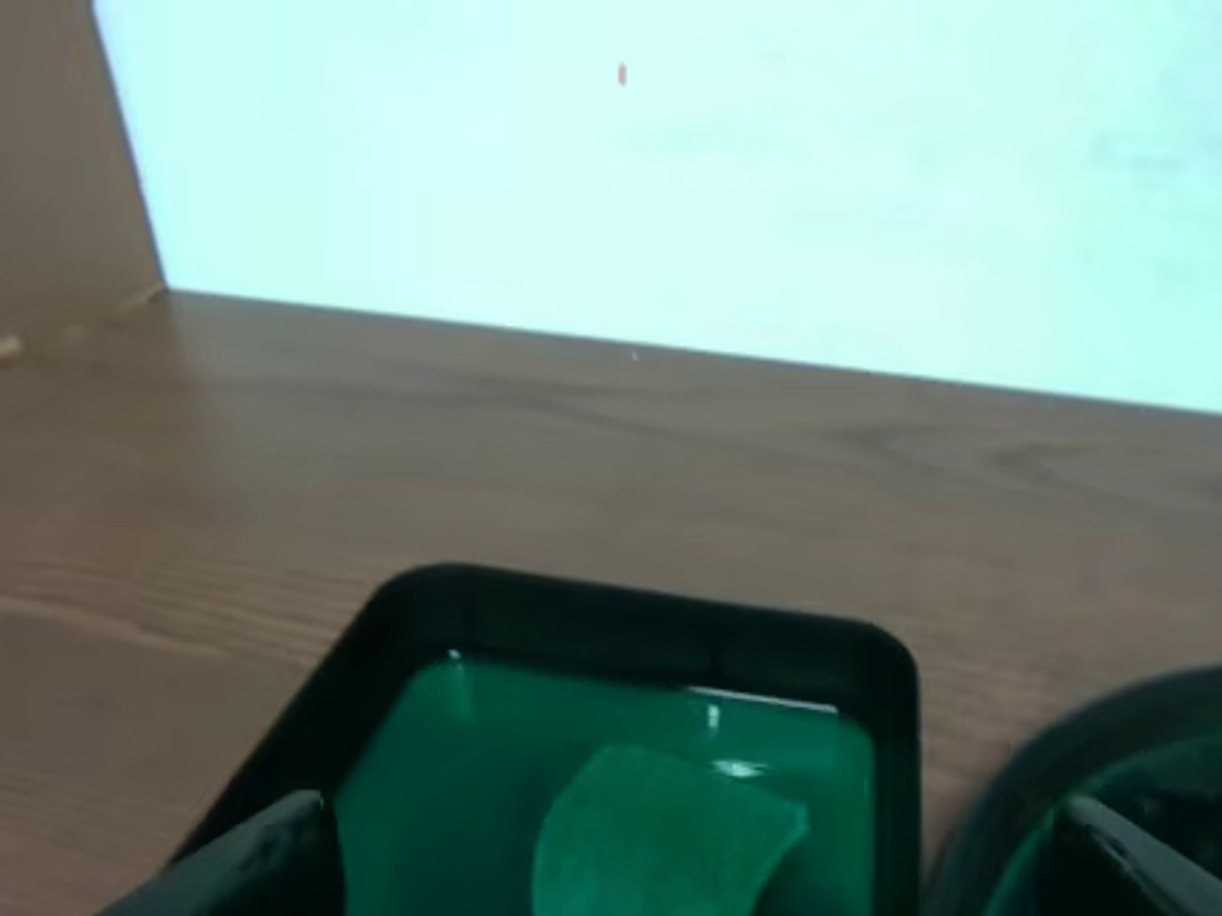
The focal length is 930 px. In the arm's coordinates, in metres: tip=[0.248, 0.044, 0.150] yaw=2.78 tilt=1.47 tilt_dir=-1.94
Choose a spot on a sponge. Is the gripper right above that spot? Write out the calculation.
Sponge: pixel (665, 843)
Going straight down, the gripper lands: below the image
Error right in the image ≈ -0.001 m
Error up in the image ≈ 0.107 m
Image right, in the arm's axes = (cos(yaw), sin(yaw)) = (cos(2.78), sin(2.78)) = (-0.935, 0.354)
Image up, in the arm's axes = (-sin(yaw), cos(yaw)) = (-0.354, -0.935)
Move = error right · image right + error up · image up = -0.001 · (-0.935, 0.354) + 0.107 · (-0.354, -0.935) = (-0.037, -0.100) m
New position = tip + move = (0.248, 0.044) + (-0.037, -0.100) = (0.211, -0.056) m
Length of the move = √((-0.037)² + (-0.100)²) = 0.107 m
Lined up (within 0.02 m)? 0.107 ≥ 0.02, so no
